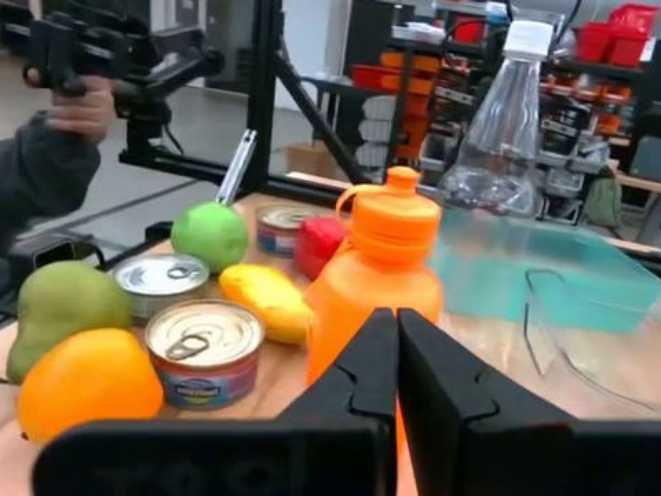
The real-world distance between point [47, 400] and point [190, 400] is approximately 9 cm.
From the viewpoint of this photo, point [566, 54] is 188 cm away.
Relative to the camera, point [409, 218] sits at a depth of 22 cm.
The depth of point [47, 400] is 25 cm.
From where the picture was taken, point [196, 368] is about 31 cm away.
